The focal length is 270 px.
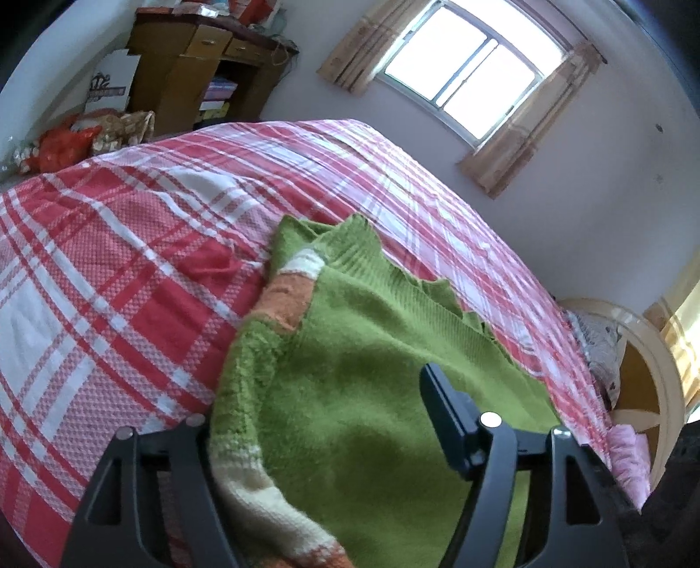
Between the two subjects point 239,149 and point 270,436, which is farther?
point 239,149

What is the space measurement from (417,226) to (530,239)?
2.100 meters

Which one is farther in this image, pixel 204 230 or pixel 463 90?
pixel 463 90

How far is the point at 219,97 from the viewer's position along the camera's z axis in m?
1.197

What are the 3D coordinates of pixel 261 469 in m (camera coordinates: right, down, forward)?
(-0.023, 0.048, 0.061)

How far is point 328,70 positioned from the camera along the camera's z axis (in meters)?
1.394

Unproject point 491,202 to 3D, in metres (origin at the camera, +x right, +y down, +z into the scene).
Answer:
(1.183, -0.756, 1.788)

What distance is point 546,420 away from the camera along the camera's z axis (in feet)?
0.796

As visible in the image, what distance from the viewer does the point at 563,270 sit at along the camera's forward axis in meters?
1.837

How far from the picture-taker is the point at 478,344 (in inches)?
10.08

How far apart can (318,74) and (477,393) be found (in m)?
2.213

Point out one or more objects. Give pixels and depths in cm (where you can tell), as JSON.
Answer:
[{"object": "red plaid bedspread", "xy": [131, 261], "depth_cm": 10.5}, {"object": "curtained window", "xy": [460, 74]}, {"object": "wooden desk", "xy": [197, 74]}]

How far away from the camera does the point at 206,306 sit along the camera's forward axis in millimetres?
120

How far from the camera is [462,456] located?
0.064 metres

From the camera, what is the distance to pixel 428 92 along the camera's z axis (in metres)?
1.499

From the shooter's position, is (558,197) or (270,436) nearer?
(270,436)

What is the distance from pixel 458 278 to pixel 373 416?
32.3cm

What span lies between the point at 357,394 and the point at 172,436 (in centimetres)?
7.9
